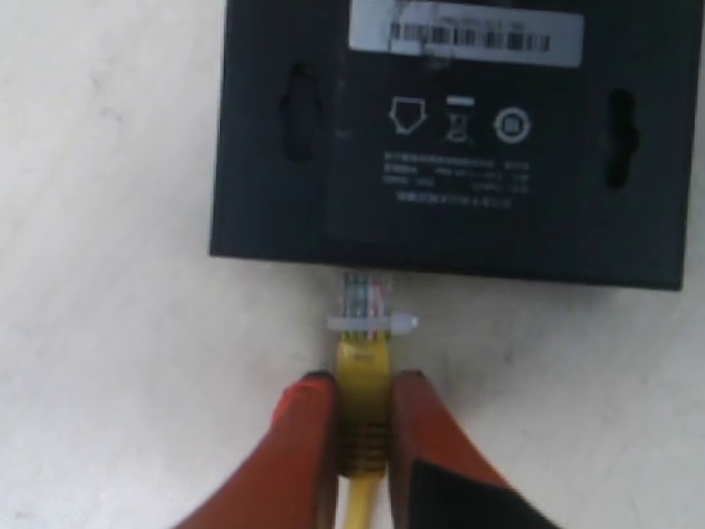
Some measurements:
The nearer to the camera, of the spot at (x=212, y=276) and the spot at (x=438, y=525), is the spot at (x=438, y=525).
The picture puts the spot at (x=171, y=155) at a depth of 5.0 in.
distance from the spot at (x=472, y=188) to the spot at (x=171, y=155) is roughly 2.5 in
Behind the spot at (x=472, y=188), at a greater camera distance, sits the spot at (x=16, y=231), by 1.0 in.
The spot at (x=214, y=64) and the spot at (x=212, y=276) sit about 1.7 in from each other.
The Euclidean distance from the spot at (x=384, y=456) to the spot at (x=438, y=525) measures 1.7 in.
